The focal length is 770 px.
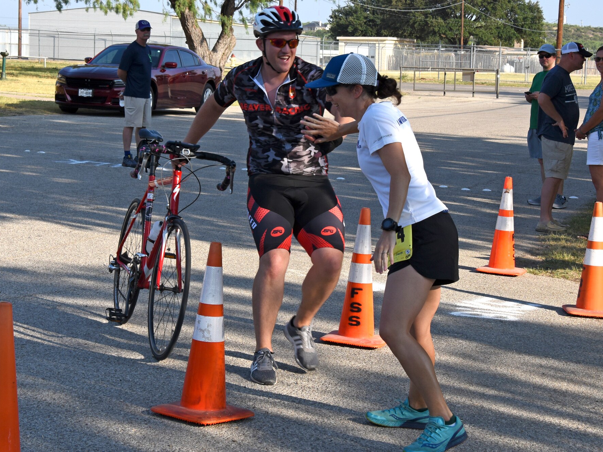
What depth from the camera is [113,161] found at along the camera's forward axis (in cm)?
1177

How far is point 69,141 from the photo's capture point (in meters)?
13.5

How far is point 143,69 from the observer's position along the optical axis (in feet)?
39.1

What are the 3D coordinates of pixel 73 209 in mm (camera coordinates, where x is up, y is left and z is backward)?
(182, 2524, -8468)

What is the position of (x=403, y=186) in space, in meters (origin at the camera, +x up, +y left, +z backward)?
(0.17, -0.44, -3.27)

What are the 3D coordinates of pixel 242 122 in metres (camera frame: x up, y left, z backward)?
(2.62, 1.50, -19.46)

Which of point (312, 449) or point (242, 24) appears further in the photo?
point (242, 24)

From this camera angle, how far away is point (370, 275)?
5.13 m

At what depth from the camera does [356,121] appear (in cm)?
414

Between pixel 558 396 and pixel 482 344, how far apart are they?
87cm

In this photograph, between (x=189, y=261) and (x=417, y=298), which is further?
(x=189, y=261)

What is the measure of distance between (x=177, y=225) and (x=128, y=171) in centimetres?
706

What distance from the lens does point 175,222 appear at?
4.43 metres

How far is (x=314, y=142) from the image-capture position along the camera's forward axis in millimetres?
4469

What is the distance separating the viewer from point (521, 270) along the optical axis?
689cm

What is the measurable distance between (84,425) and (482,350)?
8.36 feet

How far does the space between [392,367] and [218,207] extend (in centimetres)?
482

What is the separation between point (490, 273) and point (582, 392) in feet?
8.65

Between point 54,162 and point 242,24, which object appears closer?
point 54,162

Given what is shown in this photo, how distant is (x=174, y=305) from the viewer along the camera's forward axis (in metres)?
4.52

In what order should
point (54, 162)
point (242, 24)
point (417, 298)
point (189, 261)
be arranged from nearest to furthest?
1. point (417, 298)
2. point (189, 261)
3. point (54, 162)
4. point (242, 24)

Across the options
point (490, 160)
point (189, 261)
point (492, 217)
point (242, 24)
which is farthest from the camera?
point (242, 24)

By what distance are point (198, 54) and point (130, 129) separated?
19.7 m
